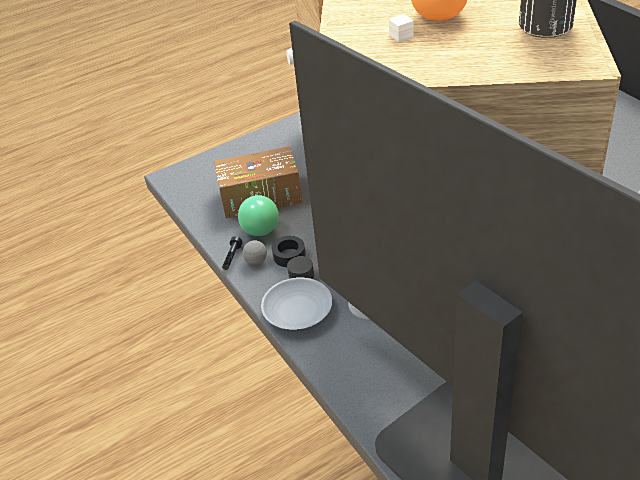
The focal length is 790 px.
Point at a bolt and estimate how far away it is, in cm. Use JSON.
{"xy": [233, 248], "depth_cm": 119.4}
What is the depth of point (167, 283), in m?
2.534
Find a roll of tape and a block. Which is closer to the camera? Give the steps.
Roll of tape: pixel (285, 245), depth: about 119.7 cm
Block: pixel (401, 28), depth: about 98.5 cm
Comparison: 98.5 < 119.7
Closer: block
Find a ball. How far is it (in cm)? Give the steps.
Position in the image: (258, 215)
Edge pixels: (244, 229), (272, 201)
Apparent size = sqrt((272 - 244)^2 + (229 - 201)^2) = 40 px
True size: about 6.2 cm
Depth = focal length * true size / apparent size = 790 * 6.2 / 40 = 122.5 cm
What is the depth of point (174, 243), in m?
2.678
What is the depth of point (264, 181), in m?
1.239
